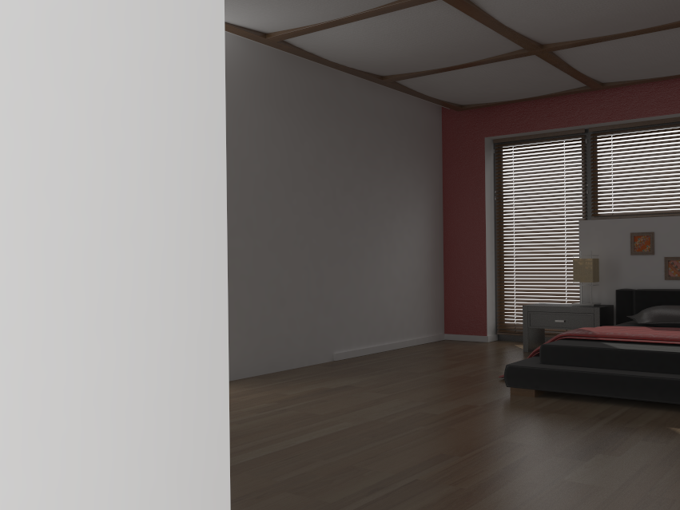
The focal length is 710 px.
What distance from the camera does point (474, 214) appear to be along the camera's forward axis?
7.30 metres

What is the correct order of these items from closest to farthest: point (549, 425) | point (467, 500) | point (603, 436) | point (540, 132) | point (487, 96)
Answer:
point (467, 500), point (603, 436), point (549, 425), point (487, 96), point (540, 132)

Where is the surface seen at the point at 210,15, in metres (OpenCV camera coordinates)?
(-0.11, -0.20, 0.59)

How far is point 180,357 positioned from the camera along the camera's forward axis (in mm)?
557

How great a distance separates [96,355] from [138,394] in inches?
1.9

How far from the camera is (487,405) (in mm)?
4033

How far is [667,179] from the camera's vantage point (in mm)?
6359

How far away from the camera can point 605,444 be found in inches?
123

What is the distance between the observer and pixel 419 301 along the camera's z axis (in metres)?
7.12

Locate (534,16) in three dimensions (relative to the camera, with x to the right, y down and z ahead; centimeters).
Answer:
(120, -147, 434)

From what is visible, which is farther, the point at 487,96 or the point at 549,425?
the point at 487,96

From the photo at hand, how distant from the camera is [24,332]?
459mm

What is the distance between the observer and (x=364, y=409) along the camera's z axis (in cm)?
399

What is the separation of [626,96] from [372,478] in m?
4.97

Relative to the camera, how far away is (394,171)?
6792 millimetres

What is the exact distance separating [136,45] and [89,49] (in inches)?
1.6

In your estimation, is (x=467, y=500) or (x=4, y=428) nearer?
(x=4, y=428)

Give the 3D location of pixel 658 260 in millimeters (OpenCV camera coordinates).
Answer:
(2783, 49, 6085)

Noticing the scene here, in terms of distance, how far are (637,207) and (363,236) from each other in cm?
256

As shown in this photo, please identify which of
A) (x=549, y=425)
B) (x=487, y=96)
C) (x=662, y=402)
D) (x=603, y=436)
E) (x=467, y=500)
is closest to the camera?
(x=467, y=500)

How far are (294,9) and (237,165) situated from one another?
1.34 meters

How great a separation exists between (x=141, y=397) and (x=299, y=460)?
2570 millimetres

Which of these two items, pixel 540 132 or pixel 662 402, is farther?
pixel 540 132
